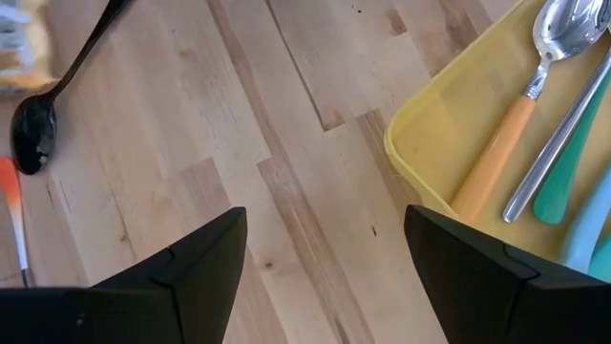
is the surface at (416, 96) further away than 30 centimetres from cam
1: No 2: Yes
1
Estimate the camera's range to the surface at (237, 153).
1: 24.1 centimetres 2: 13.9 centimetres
1
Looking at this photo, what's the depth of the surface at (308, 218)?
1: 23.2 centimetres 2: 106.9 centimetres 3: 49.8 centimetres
1
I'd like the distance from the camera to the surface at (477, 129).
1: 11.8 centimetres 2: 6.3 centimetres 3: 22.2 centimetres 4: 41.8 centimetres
3
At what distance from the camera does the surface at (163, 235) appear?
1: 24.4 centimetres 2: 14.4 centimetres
1
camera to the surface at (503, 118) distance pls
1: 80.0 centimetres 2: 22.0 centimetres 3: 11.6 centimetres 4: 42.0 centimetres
2
